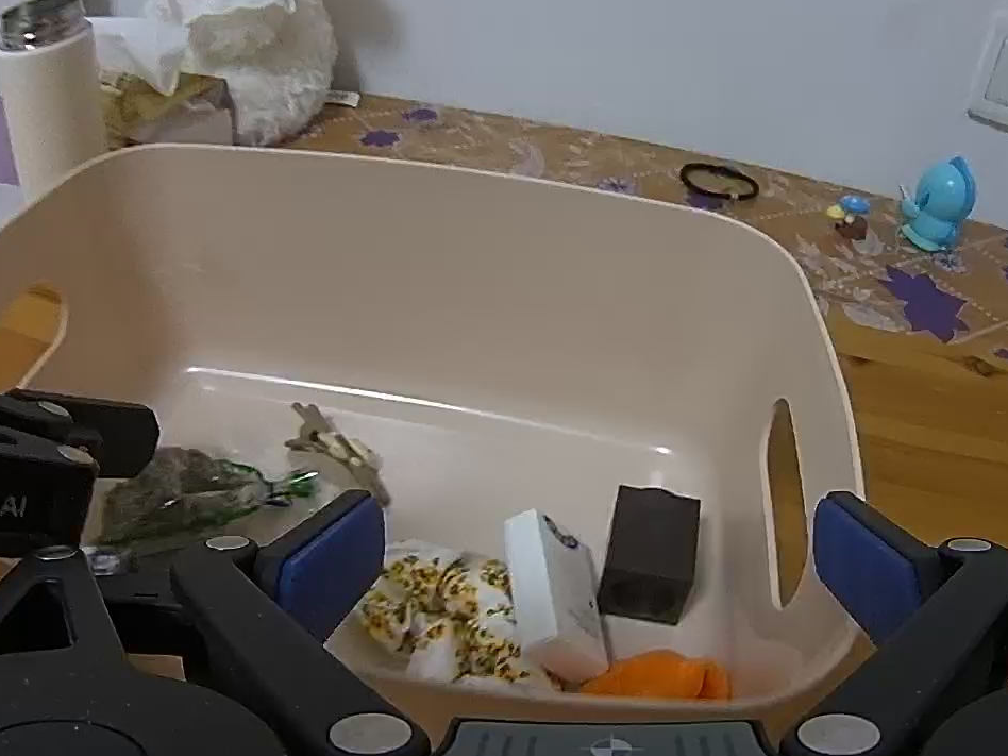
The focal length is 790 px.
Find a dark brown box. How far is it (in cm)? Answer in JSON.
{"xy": [653, 557], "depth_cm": 27.4}
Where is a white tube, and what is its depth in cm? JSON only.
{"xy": [53, 112], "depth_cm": 36.0}
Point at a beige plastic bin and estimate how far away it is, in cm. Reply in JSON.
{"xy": [424, 222], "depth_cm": 30.9}
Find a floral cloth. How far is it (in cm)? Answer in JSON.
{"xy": [446, 621], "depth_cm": 25.2}
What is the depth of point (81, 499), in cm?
12.0
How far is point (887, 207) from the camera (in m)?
0.604
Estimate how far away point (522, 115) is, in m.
0.638
